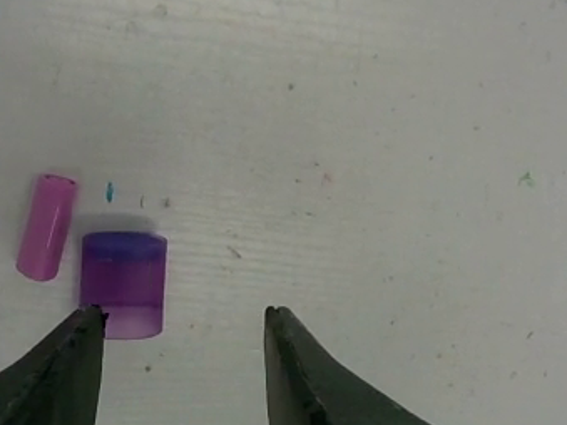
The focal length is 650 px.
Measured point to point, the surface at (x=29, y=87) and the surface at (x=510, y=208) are 18.2 cm apart.
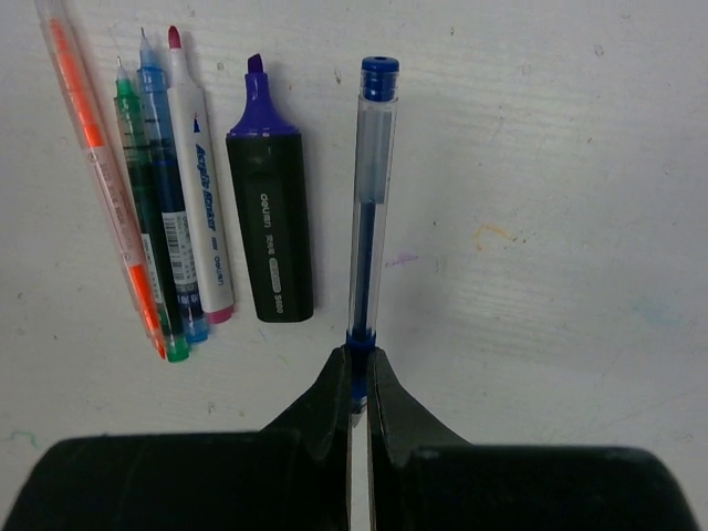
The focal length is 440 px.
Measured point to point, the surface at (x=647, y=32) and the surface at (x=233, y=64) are 14.1 cm apart.
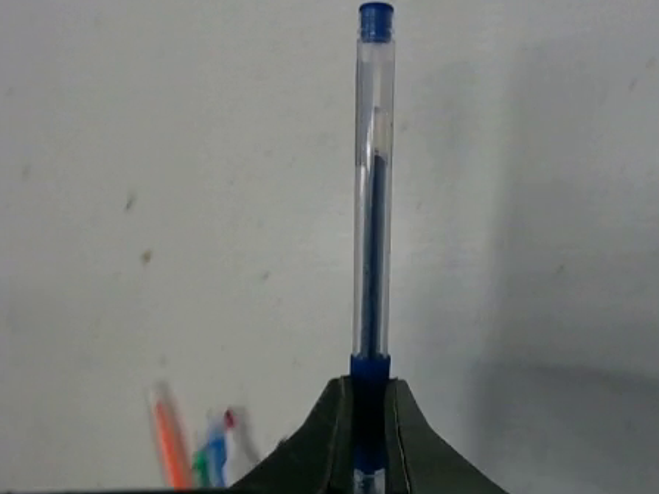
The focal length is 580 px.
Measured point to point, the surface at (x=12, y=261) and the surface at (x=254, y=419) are 19.6 cm apart.
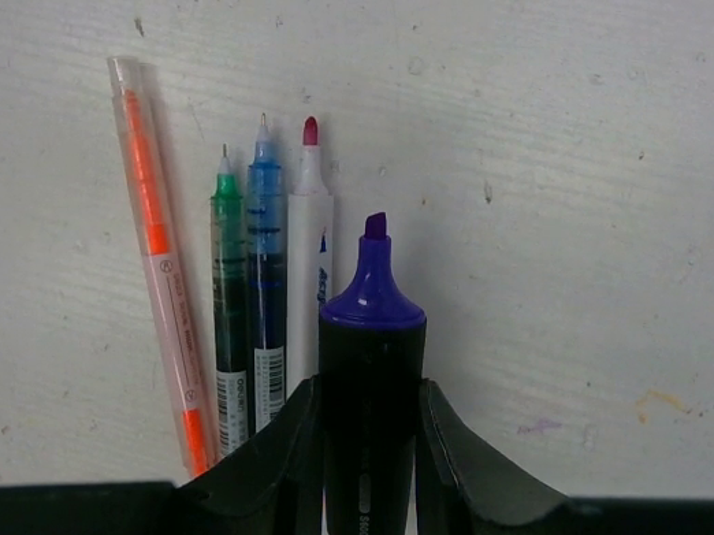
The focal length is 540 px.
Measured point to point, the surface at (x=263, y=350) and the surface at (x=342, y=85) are 7.7 cm apart.
